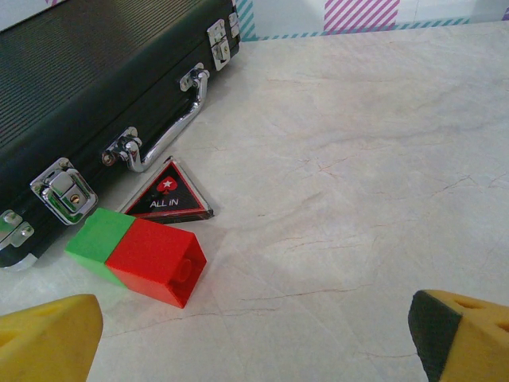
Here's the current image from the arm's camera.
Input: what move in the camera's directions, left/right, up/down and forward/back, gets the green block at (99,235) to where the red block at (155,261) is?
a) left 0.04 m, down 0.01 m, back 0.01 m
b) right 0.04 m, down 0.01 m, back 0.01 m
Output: b
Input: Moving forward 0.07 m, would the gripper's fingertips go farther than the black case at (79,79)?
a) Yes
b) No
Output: b
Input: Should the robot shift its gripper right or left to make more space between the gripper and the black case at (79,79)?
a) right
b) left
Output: a
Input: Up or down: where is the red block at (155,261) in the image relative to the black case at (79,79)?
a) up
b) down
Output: b
